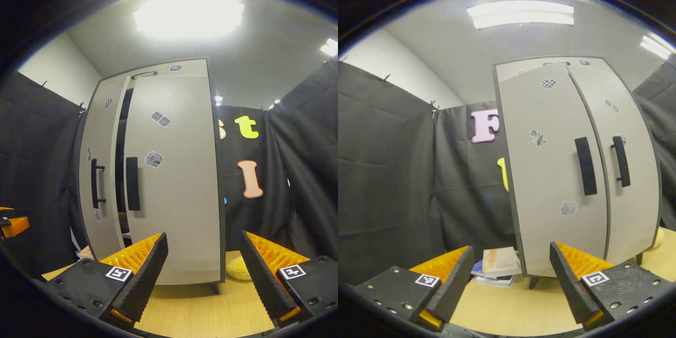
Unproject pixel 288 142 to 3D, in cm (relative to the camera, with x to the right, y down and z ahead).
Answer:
(92.0, -25.3, 88.9)

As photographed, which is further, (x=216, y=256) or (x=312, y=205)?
(x=312, y=205)

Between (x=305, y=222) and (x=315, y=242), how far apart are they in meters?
0.190

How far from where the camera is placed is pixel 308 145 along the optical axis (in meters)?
0.642

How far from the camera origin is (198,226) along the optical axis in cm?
37.7

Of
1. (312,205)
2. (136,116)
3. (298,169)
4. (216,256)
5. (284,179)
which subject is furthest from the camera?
(284,179)

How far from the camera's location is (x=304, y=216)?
0.625 metres

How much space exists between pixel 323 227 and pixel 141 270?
37.30 inches

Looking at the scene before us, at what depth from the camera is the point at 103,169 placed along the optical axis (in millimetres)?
444

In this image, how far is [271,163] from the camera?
1.011m

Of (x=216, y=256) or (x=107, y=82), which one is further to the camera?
(x=107, y=82)

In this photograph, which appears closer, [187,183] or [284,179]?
[187,183]

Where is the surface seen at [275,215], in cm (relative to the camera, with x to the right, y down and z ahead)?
(77.8, 40.0, 86.3)

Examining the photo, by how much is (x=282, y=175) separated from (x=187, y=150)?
99.8 centimetres

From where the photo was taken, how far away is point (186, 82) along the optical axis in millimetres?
440

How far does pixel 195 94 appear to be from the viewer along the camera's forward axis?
426 mm

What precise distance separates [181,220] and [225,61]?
7.020ft

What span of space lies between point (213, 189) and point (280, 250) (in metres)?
0.311

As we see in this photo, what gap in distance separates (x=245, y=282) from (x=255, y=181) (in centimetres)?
85.6

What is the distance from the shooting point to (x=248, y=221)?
939 mm

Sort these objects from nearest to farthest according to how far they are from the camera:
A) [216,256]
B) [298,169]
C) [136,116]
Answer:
[216,256] → [136,116] → [298,169]

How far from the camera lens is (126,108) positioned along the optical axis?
480 mm

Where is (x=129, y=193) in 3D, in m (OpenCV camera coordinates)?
(-0.106, 0.072, 0.385)
